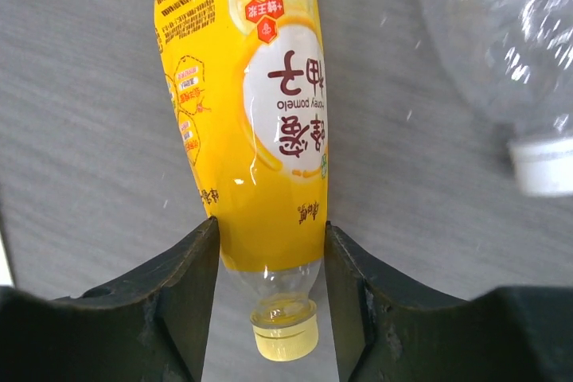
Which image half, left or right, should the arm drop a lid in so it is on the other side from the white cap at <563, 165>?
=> left
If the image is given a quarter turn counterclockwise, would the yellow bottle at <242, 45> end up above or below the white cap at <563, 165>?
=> below
